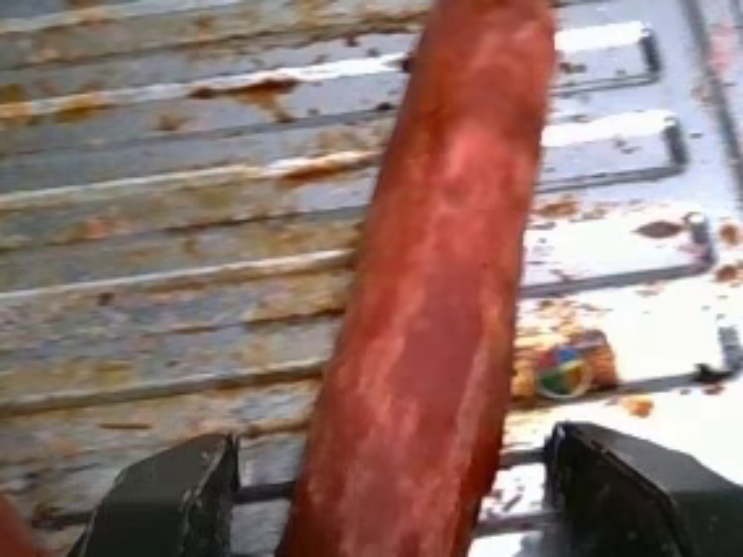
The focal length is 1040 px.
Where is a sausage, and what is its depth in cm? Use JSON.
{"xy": [419, 275], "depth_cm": 9.3}
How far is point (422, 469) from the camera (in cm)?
8.6
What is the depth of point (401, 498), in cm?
8.5
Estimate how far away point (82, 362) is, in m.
0.11
